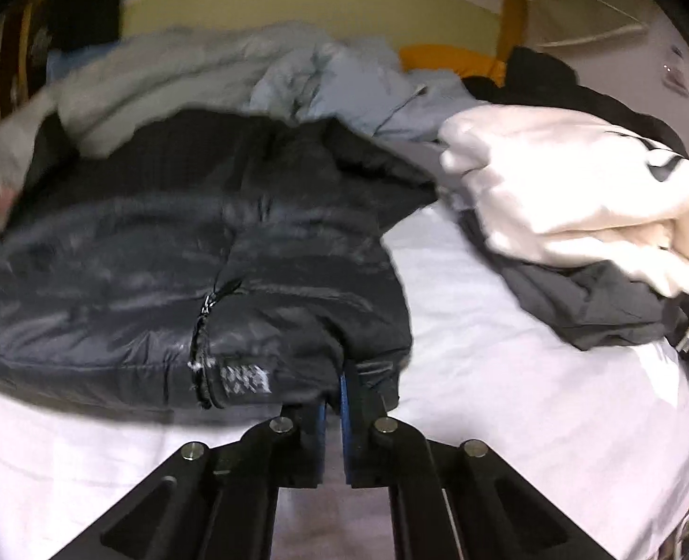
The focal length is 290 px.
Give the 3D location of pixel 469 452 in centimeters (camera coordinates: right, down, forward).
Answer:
(3.5, 4.7, 6.5)

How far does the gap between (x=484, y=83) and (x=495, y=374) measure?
88.3 cm

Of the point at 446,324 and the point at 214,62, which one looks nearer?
the point at 446,324

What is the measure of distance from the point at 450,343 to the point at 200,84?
66.9 cm

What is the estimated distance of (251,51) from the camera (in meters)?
0.48

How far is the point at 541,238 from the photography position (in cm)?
17.2

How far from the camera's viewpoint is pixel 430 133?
20.86 inches

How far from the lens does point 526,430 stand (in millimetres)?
121

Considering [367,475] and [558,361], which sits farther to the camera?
[558,361]

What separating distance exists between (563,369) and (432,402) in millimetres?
104

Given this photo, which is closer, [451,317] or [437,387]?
[437,387]

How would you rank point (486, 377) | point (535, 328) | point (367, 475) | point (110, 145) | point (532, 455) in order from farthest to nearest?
1. point (110, 145)
2. point (535, 328)
3. point (486, 377)
4. point (532, 455)
5. point (367, 475)

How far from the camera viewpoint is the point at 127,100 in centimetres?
40.9

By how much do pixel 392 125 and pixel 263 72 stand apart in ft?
1.05

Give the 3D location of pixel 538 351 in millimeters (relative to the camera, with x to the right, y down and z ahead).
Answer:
(133, 47, 162)

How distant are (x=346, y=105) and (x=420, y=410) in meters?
0.58

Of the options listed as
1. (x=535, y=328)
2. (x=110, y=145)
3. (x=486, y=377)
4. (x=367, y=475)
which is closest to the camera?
(x=367, y=475)

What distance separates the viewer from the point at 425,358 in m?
0.16

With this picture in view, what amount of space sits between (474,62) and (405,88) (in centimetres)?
44.7

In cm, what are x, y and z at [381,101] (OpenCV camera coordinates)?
(8.0, -37.2, 51.7)

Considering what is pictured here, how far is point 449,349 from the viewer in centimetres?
16.4

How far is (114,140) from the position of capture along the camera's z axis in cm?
43.4

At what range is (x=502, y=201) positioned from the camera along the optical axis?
182mm
